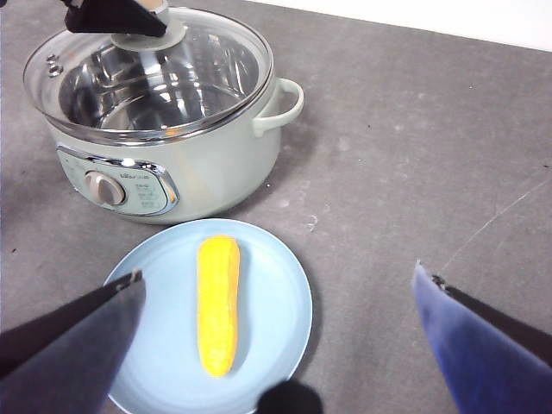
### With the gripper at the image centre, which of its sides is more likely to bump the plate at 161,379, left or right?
left

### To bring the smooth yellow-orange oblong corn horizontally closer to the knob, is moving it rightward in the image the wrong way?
yes

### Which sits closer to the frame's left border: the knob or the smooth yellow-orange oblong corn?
the knob

